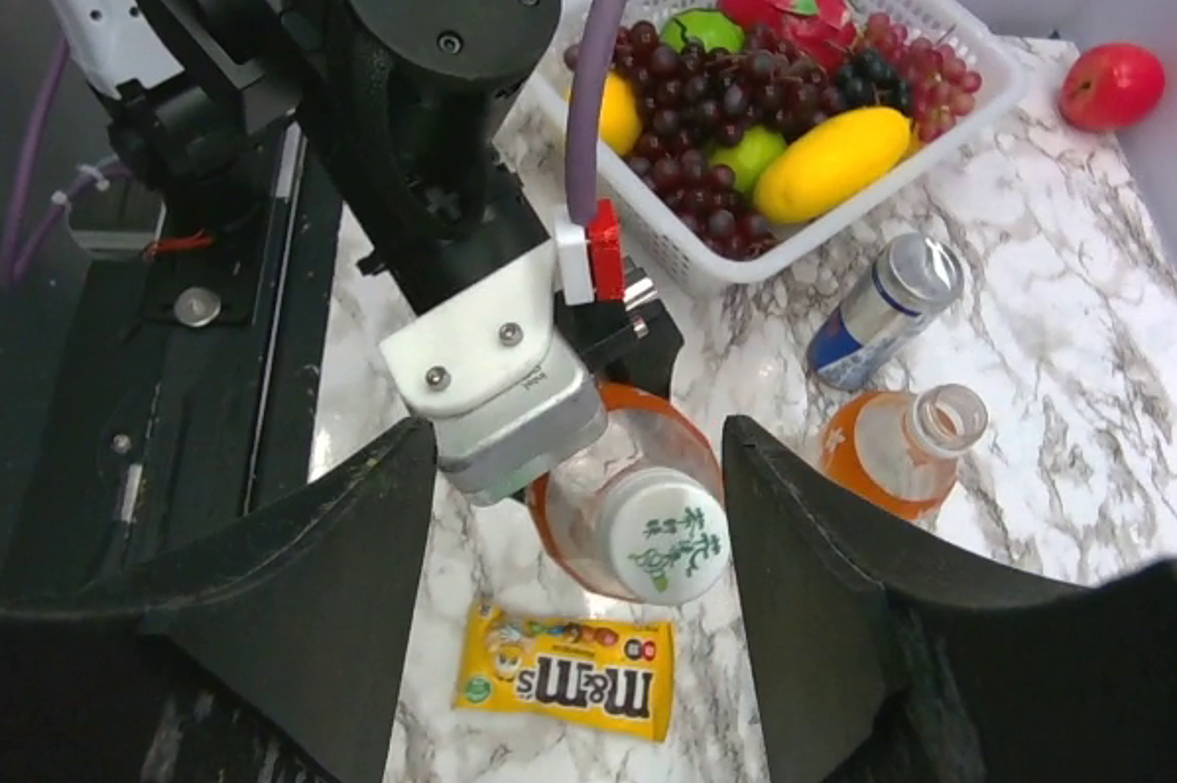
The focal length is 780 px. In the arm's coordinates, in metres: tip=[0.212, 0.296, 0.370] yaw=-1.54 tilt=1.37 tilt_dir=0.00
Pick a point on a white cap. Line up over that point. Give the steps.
White cap: pixel (662, 538)
Spot straight below the gripper: (502, 644)
Gap right in the image ≈ 0.024 m
Gap up in the image ≈ -0.010 m, after correcting for the viewing angle (in raw pixels, the point is above the landing spot)
Image right, in the arm's axes = (cos(yaw), sin(yaw)) = (cos(-1.54), sin(-1.54)) = (0.031, -1.000)
Image up, in the arm's axes = (-sin(yaw), cos(yaw)) = (1.000, 0.031)
Move = gap right × image right + gap up × image up = 0.024 × (0.031, -1.000) + (-0.010) × (1.000, 0.031) = (-0.009, -0.024) m
New position = tip + move = (0.212, 0.296) + (-0.009, -0.024) = (0.203, 0.272) m
Distance to move = √((-0.009)² + (-0.024)²) = 0.026 m
Lined up already (within 0.02 m)? 0.026 ≥ 0.02, so no
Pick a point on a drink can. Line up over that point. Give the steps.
Drink can: pixel (914, 280)
Spot straight below the gripper: (502, 644)
Gap right in the image ≈ 0.225 m
Gap up in the image ≈ 0.189 m
Image right, in the arm's axes = (cos(yaw), sin(yaw)) = (cos(-1.54), sin(-1.54)) = (0.031, -1.000)
Image up, in the arm's axes = (-sin(yaw), cos(yaw)) = (1.000, 0.031)
Move = gap right × image right + gap up × image up = 0.225 × (0.031, -1.000) + 0.189 × (1.000, 0.031) = (0.196, -0.219) m
New position = tip + move = (0.212, 0.296) + (0.196, -0.219) = (0.408, 0.077) m
Distance to move = √(0.196² + (-0.219)²) = 0.294 m
Lined up already (within 0.02 m)? 0.294 ≥ 0.02, so no
